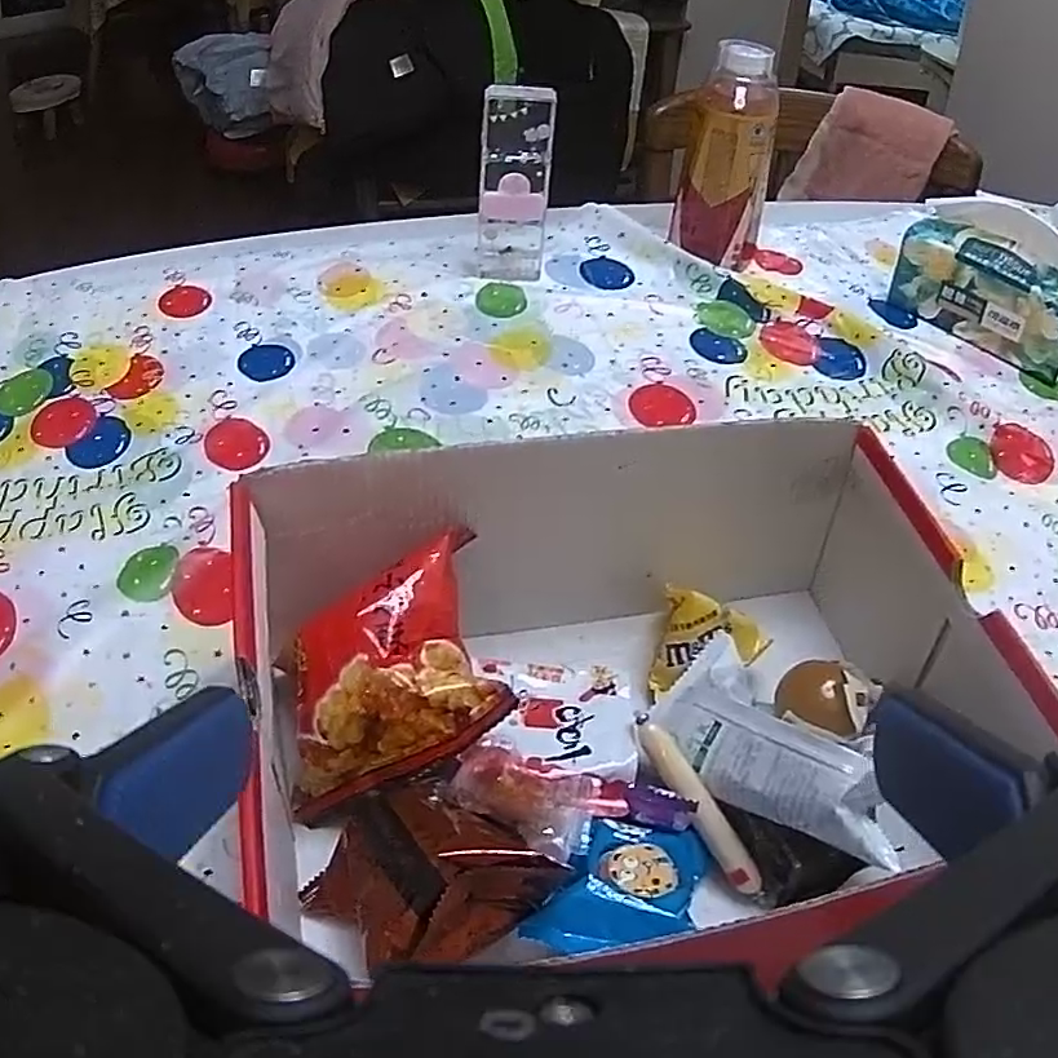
Question: Suppose the image is mirrored across its vertical midline. Is the tissue box near (994, 290) then left or right of centre?
A) right B) left
Answer: B

Question: To slide the bottle near (721, 185) toward the centre of the photo, which side of it should I push, left or right?
A) right B) left
Answer: A

